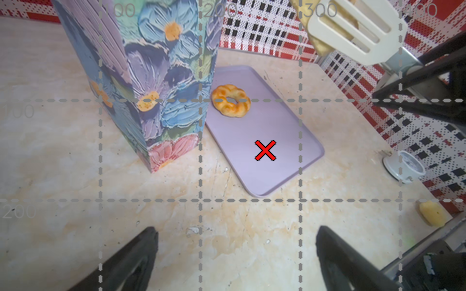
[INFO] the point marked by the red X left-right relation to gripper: right
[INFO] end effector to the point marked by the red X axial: 27.8 cm
